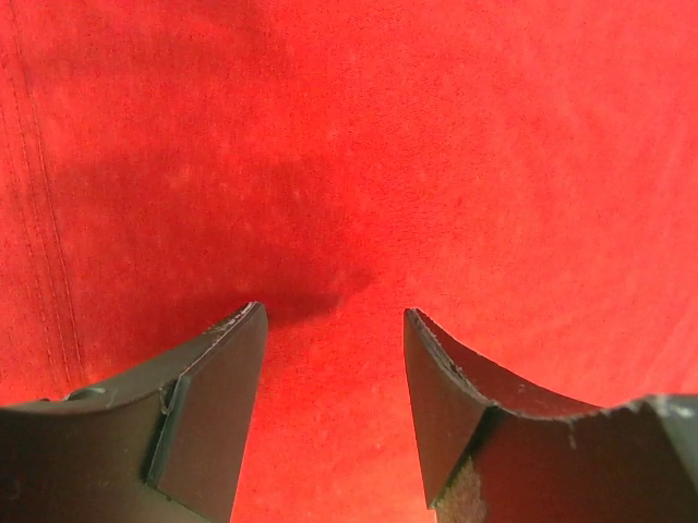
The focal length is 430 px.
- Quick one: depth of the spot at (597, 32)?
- approx. 18.6 centimeters
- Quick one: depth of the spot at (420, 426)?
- approx. 11.4 centimeters
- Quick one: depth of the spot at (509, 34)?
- approx. 16.7 centimeters
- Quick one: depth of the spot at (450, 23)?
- approx. 15.4 centimeters
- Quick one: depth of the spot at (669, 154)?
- approx. 23.6 centimeters
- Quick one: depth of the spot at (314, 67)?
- approx. 13.7 centimeters
